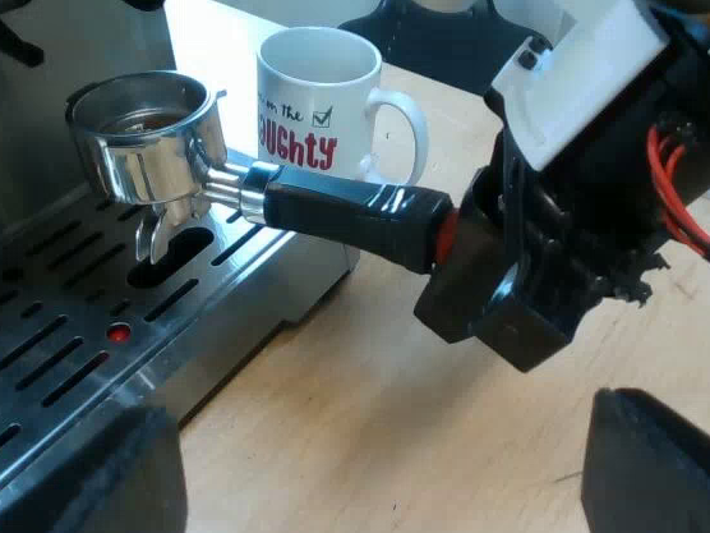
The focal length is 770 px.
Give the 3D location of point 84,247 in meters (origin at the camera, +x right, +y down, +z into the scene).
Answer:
(-0.138, -0.010, 0.400)

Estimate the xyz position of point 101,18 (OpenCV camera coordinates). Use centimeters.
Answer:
(-12.9, -12.6, 40.1)

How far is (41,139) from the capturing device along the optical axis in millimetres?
397

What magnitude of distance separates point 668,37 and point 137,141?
191mm

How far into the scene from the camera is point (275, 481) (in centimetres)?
36.9

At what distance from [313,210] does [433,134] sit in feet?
1.13

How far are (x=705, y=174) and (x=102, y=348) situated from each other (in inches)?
10.12

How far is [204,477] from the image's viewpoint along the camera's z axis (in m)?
0.37

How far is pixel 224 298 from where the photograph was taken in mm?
380

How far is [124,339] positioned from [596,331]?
274mm

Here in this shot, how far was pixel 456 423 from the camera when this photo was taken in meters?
0.41

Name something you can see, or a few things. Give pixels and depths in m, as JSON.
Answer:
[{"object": "white mug", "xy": [318, 99], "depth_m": 0.479}, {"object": "metal holder", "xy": [146, 131], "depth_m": 0.323}]

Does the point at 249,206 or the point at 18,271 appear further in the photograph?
the point at 18,271

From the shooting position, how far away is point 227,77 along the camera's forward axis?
2.177 ft

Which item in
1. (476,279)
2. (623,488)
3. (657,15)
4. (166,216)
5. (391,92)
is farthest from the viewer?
(391,92)

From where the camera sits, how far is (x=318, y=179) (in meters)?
0.30

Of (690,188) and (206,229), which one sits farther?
(206,229)

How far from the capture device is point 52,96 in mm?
393
